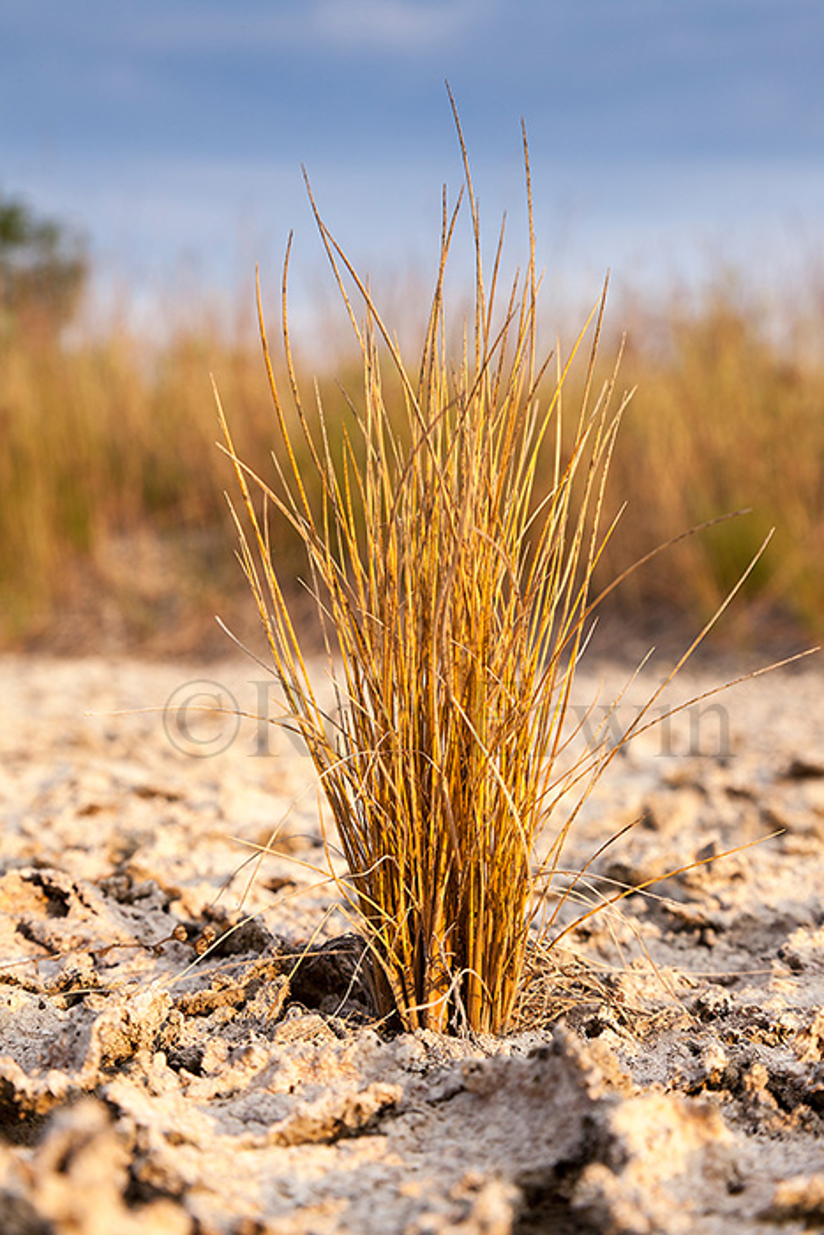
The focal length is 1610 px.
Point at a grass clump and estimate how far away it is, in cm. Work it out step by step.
Pixel: (443, 630)
Edges: (436, 1025), (464, 150)
Span in the image = √((464 − 436)² + (1025 − 150)²) = 875 px
Real span ≈ 41.0 cm
Distance = focal length × real span / span in the image = 1610 × 41.0 / 875 = 75.4 cm
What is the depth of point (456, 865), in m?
0.753
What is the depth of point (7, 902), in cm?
94.2
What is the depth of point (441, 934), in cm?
75.4
